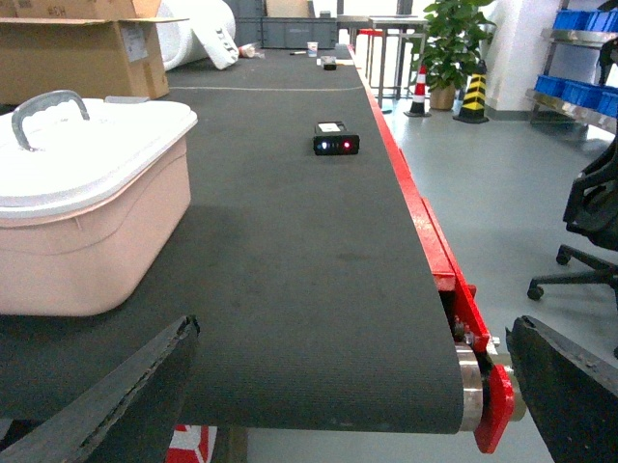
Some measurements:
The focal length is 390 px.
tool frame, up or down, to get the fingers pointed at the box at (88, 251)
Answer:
Down.
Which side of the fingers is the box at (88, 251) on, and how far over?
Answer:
21.6 centimeters to the left.
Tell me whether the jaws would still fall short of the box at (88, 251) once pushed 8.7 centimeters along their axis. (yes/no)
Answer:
Yes.
